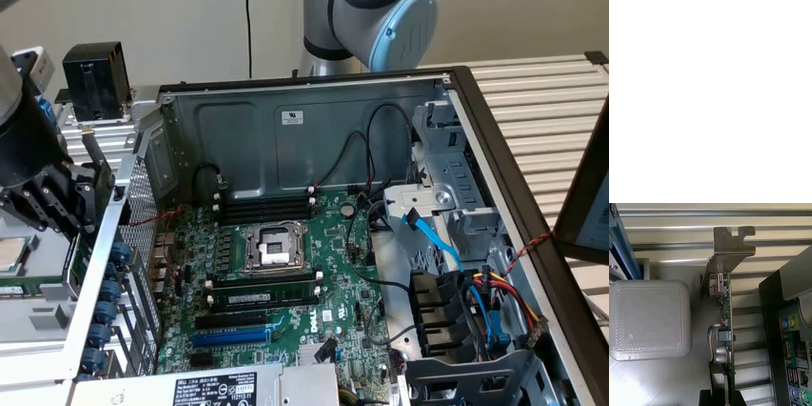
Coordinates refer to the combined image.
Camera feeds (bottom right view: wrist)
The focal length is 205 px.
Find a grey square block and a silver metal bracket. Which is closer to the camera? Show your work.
Grey square block: at (649, 321), depth ≈ 7.1 cm
Silver metal bracket: at (731, 248), depth ≈ 10.2 cm
Compare the depths: 7.1 < 10.2
Answer: grey square block
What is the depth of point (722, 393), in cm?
12.3
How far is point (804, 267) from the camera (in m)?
0.150
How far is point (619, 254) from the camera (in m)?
0.114
